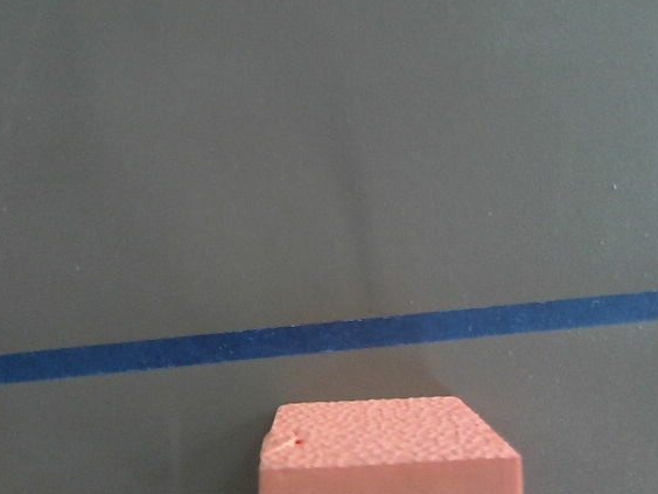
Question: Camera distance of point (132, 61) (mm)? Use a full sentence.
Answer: Point (132, 61) appears at a camera distance of 186 millimeters.

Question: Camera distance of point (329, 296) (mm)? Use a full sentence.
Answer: Point (329, 296) appears at a camera distance of 181 millimeters.

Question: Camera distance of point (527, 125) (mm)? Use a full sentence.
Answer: Point (527, 125) appears at a camera distance of 184 millimeters.

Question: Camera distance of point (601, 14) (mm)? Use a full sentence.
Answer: Point (601, 14) appears at a camera distance of 187 millimeters.

